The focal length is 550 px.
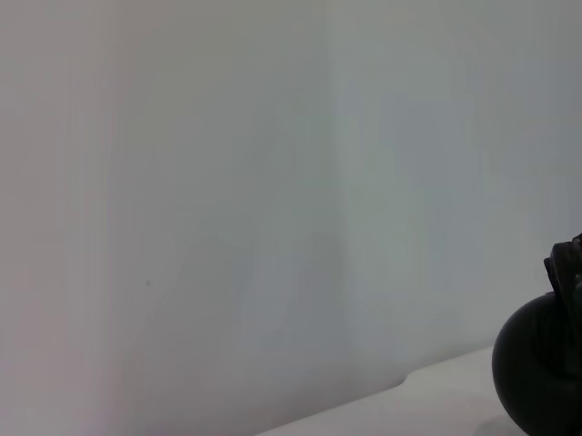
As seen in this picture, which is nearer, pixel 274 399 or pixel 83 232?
pixel 83 232

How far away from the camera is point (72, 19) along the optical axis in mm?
466

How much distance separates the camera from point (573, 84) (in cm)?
84.5

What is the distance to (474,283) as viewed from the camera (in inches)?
29.07

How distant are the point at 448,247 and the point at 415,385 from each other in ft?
0.602

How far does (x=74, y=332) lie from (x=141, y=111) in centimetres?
20.0

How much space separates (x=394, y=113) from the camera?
2.154 ft

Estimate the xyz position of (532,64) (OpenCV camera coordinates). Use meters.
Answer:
(0.350, -0.222, 0.791)

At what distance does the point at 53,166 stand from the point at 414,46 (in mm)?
438

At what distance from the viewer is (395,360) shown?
66.5 centimetres

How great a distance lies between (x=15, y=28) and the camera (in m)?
0.445

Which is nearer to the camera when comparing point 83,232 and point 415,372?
point 83,232

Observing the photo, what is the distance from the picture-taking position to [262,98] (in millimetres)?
561

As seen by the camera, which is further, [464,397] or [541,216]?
[541,216]

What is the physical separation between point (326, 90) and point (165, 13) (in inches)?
7.37

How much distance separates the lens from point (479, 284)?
2.441ft

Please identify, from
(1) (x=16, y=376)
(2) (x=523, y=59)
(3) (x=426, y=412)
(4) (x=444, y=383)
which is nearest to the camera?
(1) (x=16, y=376)

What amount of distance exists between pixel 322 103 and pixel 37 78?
28.3cm

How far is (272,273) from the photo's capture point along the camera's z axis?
57.0 cm

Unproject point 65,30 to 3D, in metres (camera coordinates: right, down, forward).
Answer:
(-0.181, -0.158, 0.463)

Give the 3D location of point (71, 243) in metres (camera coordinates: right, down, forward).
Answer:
(-0.178, 0.020, 0.466)

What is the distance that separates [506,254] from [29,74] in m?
0.626

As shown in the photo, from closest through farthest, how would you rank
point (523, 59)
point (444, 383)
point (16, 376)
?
1. point (16, 376)
2. point (444, 383)
3. point (523, 59)
